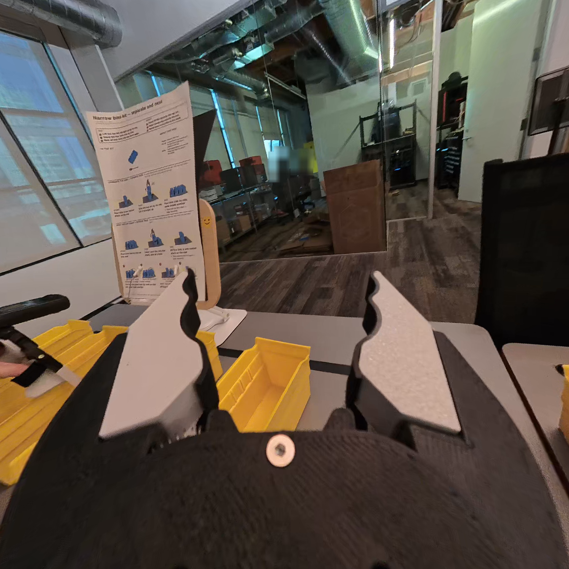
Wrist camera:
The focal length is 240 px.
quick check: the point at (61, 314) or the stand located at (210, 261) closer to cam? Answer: stand located at (210, 261)
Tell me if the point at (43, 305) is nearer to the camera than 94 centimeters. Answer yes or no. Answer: Yes
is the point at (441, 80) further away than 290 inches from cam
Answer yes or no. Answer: No
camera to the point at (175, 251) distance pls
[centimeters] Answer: 52.7
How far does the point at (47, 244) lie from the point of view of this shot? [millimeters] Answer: 2537
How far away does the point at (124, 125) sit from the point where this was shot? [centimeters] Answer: 54.5
